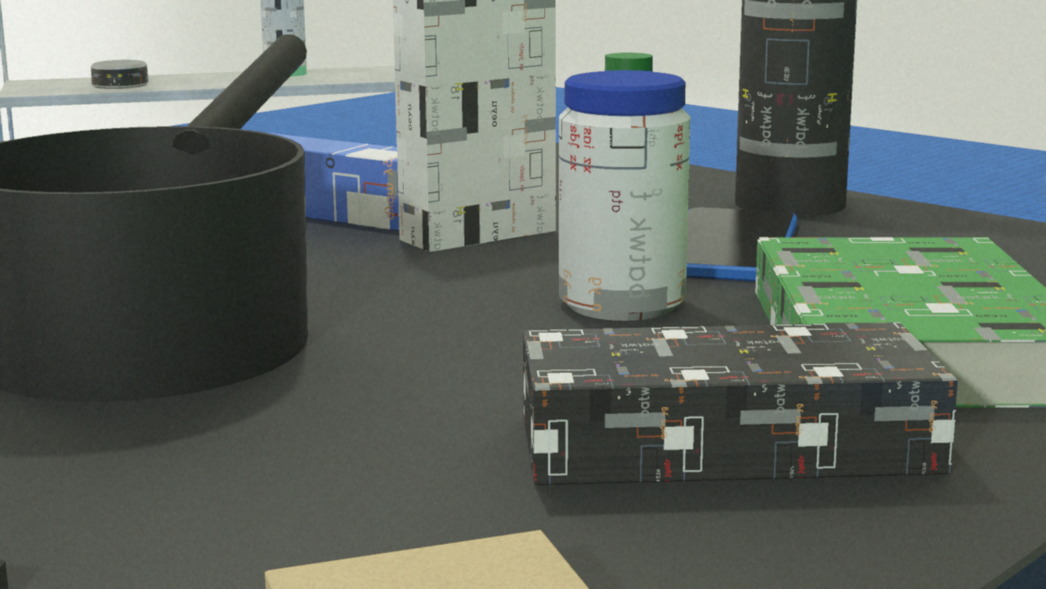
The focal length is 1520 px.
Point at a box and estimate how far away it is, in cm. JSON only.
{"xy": [735, 403], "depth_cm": 58.0}
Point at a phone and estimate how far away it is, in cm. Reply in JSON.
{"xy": [731, 240], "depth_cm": 92.0}
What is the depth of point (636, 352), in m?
0.615
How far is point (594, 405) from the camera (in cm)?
57.7
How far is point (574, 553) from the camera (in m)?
0.529
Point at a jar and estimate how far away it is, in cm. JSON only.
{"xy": [623, 194], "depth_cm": 76.8}
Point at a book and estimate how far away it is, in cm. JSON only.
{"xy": [925, 295], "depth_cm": 72.3}
